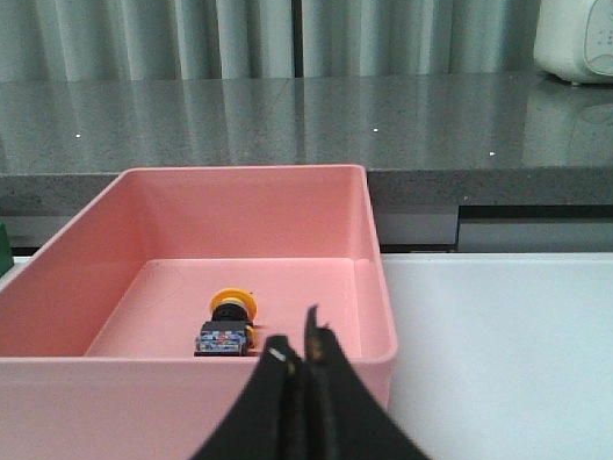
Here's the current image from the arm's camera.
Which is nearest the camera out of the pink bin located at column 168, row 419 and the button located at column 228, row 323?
The pink bin.
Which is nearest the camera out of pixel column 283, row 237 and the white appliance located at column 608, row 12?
Pixel column 283, row 237.
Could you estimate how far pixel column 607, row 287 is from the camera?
533 mm.
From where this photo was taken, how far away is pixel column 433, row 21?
1099 mm.
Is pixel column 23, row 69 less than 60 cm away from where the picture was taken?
No.
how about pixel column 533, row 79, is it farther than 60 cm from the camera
Yes.
